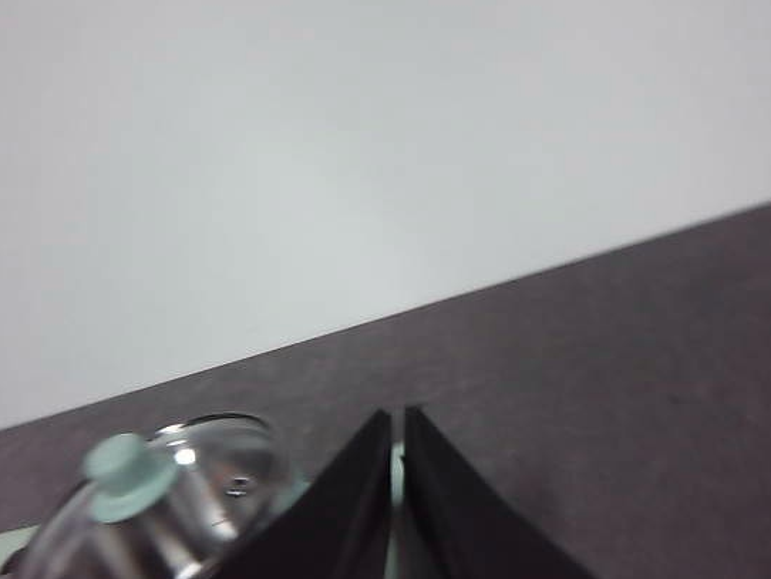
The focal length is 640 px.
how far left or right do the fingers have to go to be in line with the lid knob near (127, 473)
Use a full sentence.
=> The left-right offset of the lid knob near (127, 473) with respect to the end effector is 13.8 centimetres to the left.
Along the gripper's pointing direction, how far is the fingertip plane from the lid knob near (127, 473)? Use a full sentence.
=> The forward distance from the fingertips along the tool axis to the lid knob near (127, 473) is 16.9 centimetres.
